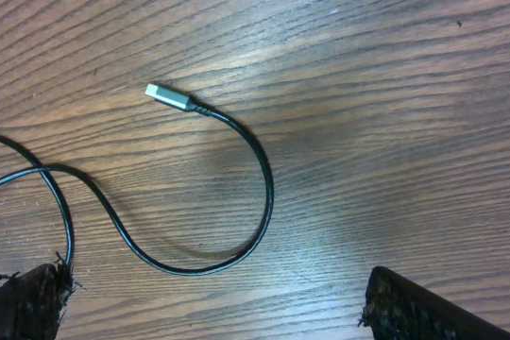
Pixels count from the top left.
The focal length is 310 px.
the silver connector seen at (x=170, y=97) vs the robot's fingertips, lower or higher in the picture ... higher
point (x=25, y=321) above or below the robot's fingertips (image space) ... below
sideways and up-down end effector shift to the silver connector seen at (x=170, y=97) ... left 31 millimeters, up 32 millimeters
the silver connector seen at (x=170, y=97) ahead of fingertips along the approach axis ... 120 millimeters
